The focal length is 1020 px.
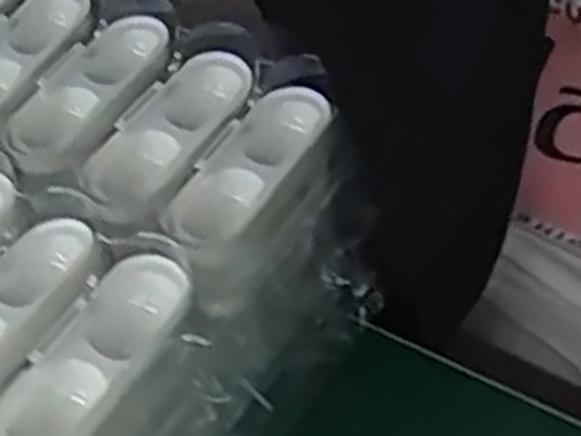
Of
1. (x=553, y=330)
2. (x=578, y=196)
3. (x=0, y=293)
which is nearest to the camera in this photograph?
(x=0, y=293)

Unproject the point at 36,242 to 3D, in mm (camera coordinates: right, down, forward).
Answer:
(-72, 7, 290)

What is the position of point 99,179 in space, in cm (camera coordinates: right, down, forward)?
(-5.6, -1.1, 30.1)

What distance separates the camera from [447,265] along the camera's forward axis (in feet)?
1.039

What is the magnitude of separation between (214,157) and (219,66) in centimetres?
3.9

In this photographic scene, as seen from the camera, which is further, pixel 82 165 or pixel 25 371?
pixel 82 165

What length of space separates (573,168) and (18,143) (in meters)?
0.167

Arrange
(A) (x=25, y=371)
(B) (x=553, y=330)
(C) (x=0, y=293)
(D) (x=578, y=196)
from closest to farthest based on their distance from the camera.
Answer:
1. (A) (x=25, y=371)
2. (C) (x=0, y=293)
3. (D) (x=578, y=196)
4. (B) (x=553, y=330)

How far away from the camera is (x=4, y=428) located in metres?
0.247

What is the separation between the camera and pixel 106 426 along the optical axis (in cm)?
25.4

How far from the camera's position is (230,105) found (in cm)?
31.3

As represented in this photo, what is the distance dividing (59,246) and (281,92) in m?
0.081

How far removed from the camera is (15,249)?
0.943 feet

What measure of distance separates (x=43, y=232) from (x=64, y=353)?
0.153ft

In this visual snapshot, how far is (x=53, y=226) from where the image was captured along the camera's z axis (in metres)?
0.292

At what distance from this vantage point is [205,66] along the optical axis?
1.054 feet

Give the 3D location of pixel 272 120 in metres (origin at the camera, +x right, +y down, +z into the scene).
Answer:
(-0.005, -0.029, 0.309)

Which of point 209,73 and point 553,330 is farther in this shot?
point 553,330

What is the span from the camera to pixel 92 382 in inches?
10.13

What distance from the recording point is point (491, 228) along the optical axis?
309mm

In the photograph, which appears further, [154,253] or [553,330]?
[553,330]

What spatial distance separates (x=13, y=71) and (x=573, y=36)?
0.176 metres

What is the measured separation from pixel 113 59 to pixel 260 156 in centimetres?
6.7
